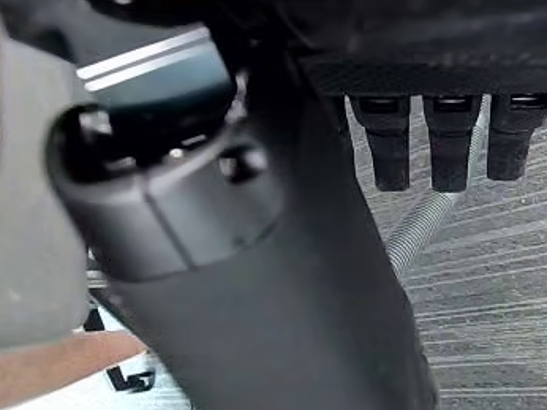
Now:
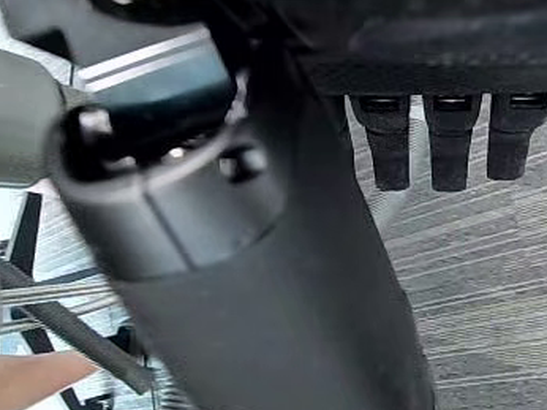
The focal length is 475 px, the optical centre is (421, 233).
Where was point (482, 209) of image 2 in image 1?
[532, 218]
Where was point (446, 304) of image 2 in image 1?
[487, 312]
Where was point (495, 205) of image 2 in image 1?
[546, 214]
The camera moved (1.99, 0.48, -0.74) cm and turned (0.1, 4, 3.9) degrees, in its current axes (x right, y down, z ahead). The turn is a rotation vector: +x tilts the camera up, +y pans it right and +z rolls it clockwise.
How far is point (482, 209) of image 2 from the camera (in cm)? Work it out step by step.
In image 1: (532, 218)
Lens distortion: small
With the camera's turn undone = (532, 218) rotated by (-0.1, -4, -3.9) degrees = (496, 213)
Shift in x = 496 - 482 = 14 px
Pixels from centre = 496 - 421 = 75 px
Depth = (focal length * move right - pixels from centre * move ahead) / shift = (475 * 1.99 - 75 * (-0.74)) / 14 = (945.25 - (-55.5)) / 14 = 1000.75 / 14 = 71.5 cm
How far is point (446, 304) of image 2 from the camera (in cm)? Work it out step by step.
In image 1: (487, 312)
Lens distortion: small
With the camera's turn undone = (487, 312) rotated by (-0.1, -4, -3.9) degrees = (459, 309)
Shift in x = 459 - 446 = 13 px
Pixels from centre = 459 - 421 = 38 px
Depth = (focal length * move right - pixels from centre * move ahead) / shift = (475 * 1.99 - 38 * (-0.74)) / 13 = (945.25 - (-28.12)) / 13 = 973.37 / 13 = 74.9 cm
